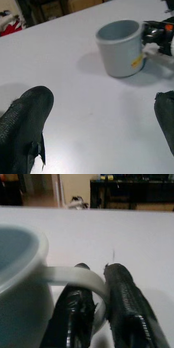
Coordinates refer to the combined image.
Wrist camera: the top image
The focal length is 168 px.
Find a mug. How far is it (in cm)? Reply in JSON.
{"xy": [121, 47], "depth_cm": 25.8}
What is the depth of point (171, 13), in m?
0.244
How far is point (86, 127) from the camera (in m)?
0.240
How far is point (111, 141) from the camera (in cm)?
21.8
